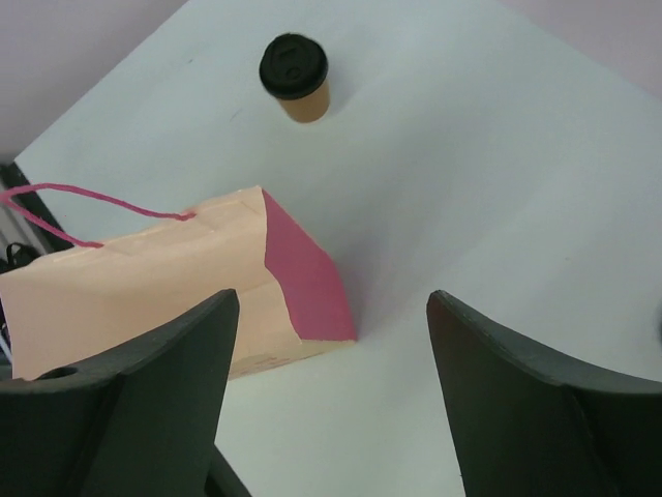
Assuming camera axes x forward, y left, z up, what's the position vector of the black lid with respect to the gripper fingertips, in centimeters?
(34.9, 4.5, 23.9)

